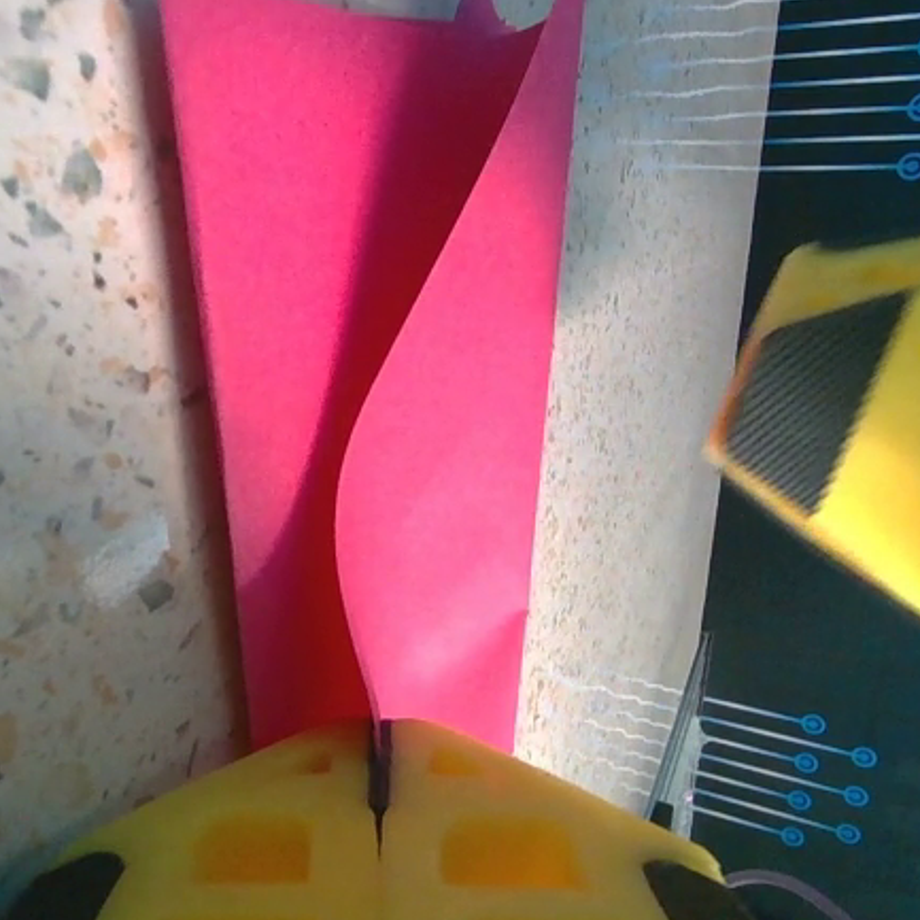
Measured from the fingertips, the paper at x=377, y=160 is 67 mm away.
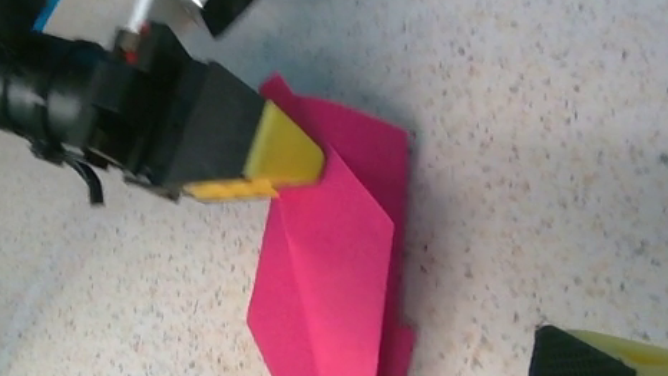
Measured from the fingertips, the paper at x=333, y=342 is 161 mm away.
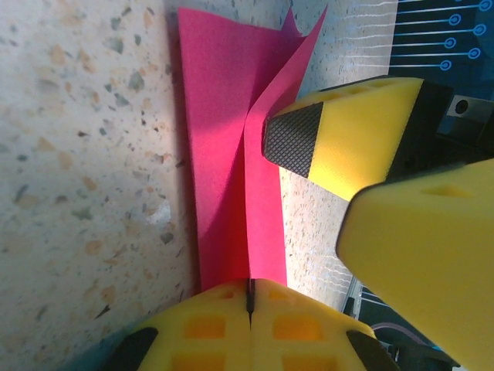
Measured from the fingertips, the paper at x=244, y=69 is 68 mm away.
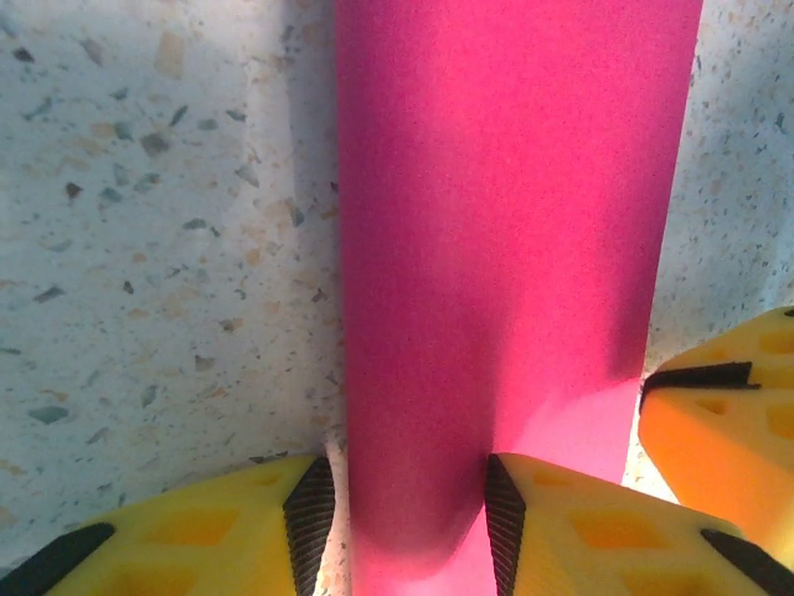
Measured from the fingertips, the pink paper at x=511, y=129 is 66 mm away.
